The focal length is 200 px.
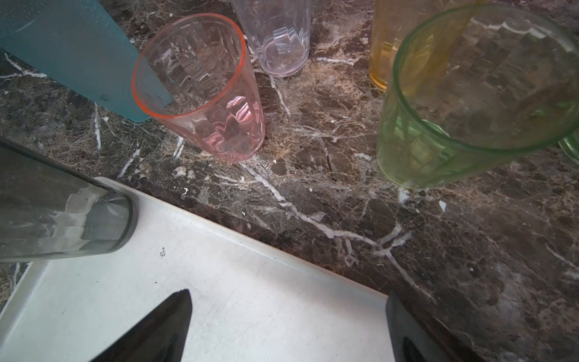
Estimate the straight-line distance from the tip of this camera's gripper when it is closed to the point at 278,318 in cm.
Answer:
8.5

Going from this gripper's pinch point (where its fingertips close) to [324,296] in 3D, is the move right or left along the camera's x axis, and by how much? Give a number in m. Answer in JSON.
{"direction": "right", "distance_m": 0.031}

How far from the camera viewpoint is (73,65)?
17.3cm

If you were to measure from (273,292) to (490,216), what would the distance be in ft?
0.601

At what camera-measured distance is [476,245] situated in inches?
6.18

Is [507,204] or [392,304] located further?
[507,204]

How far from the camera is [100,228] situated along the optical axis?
6.86 inches

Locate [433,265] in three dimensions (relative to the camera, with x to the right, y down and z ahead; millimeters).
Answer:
(114, 57, 158)

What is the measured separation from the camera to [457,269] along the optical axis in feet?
0.508

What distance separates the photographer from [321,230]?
180 millimetres

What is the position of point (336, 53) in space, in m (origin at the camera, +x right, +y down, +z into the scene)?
(0.056, -0.143, 0.232)

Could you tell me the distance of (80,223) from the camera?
15.8 centimetres

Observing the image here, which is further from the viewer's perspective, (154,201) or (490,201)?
(154,201)

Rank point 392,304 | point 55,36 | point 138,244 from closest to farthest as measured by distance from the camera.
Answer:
1. point 392,304
2. point 55,36
3. point 138,244

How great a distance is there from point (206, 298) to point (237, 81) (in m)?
0.166

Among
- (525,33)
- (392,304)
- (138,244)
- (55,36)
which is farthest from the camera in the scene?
(138,244)

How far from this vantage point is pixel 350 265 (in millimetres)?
168

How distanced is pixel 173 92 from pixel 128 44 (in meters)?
0.095

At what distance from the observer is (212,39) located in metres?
0.159

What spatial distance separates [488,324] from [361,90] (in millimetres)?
208

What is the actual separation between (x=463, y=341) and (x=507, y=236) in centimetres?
8.1

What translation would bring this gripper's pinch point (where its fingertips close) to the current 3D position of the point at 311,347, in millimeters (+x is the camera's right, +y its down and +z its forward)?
(19, 63, 60)

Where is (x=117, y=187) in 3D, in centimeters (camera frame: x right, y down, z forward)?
(-18.3, 0.0, 21.9)

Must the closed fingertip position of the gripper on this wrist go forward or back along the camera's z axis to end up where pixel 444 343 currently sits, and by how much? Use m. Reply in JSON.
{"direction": "back", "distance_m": 0.034}

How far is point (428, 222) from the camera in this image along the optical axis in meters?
0.167

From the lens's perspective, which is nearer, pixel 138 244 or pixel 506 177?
pixel 506 177

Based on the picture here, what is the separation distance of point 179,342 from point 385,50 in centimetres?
23.0
